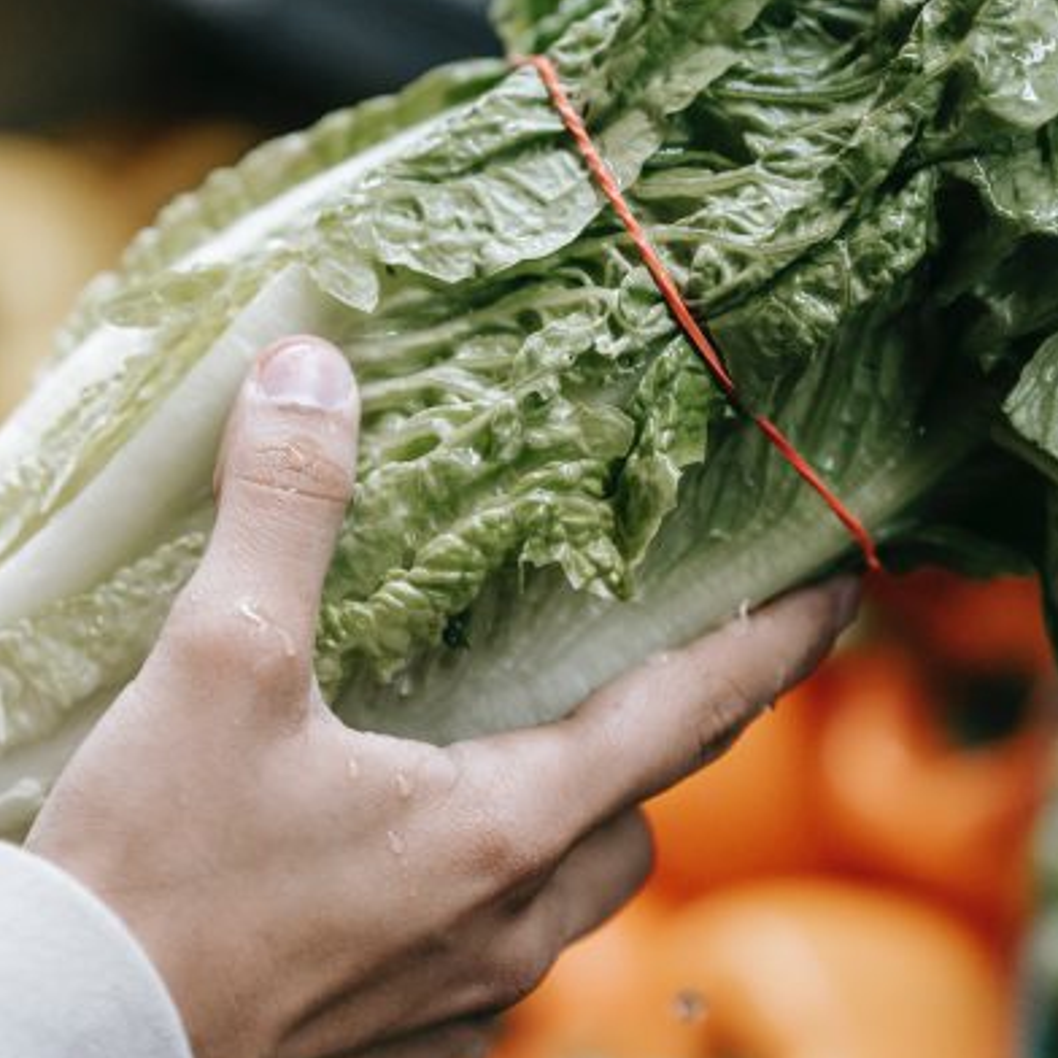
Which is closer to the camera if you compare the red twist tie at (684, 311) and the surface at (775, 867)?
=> The red twist tie at (684, 311)
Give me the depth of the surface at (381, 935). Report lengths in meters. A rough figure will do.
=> About 0.57 m
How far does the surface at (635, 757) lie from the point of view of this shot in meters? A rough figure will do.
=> About 0.59 m
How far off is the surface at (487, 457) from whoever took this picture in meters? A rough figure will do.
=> About 0.59 m
